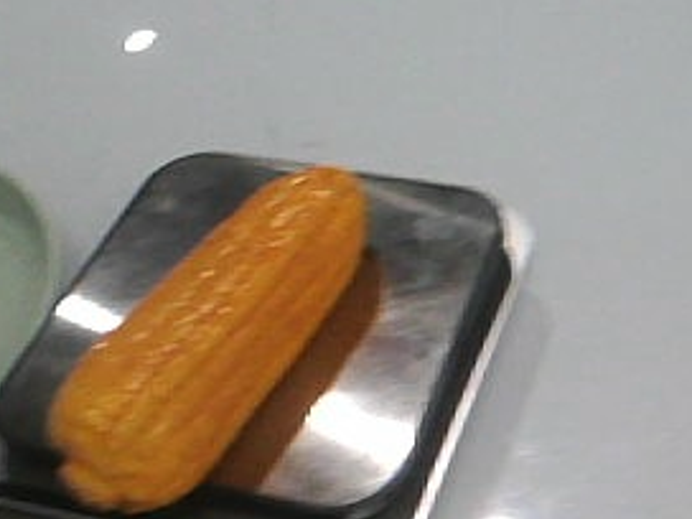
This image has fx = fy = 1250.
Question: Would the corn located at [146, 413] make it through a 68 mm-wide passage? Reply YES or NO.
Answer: YES

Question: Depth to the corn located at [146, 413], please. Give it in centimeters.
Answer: 33.4 cm

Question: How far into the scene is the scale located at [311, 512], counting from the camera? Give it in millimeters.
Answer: 356 mm

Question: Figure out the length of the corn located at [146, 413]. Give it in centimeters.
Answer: 12.6 cm

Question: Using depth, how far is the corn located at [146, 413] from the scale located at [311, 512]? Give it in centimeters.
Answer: 5.4 cm

